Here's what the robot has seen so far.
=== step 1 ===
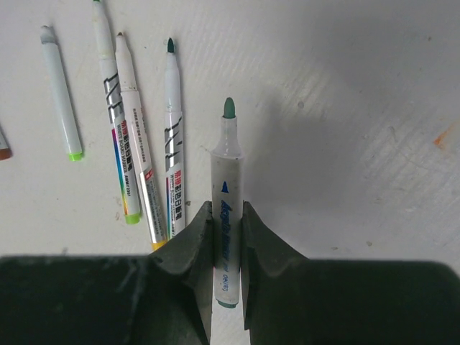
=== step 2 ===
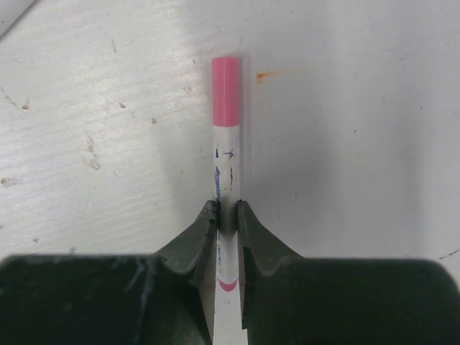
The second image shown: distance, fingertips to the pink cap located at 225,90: 61 mm
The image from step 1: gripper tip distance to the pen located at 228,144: 50 mm
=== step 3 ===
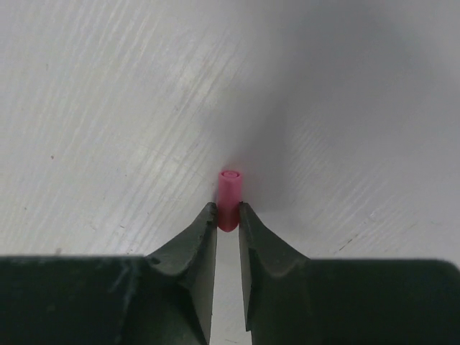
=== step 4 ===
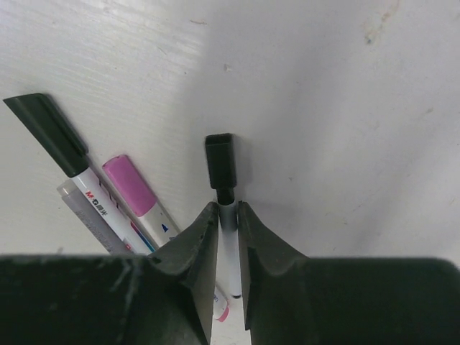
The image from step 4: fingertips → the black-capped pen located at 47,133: 92 mm
